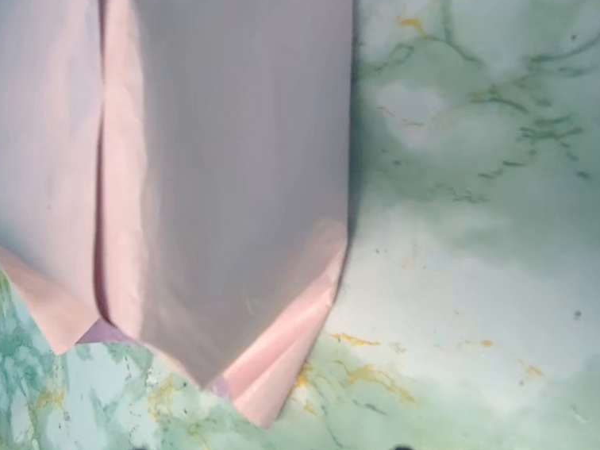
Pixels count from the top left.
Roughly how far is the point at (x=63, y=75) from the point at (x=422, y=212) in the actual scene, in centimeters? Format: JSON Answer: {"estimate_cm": 10.1}
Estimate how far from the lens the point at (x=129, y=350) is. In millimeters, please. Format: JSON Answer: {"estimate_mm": 283}
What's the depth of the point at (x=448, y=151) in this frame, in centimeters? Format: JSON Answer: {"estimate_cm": 14.6}
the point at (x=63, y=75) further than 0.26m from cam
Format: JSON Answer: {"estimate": false}
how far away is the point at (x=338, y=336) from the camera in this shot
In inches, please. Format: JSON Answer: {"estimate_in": 7.1}
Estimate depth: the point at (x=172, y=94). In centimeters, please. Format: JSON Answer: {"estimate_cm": 11.3}
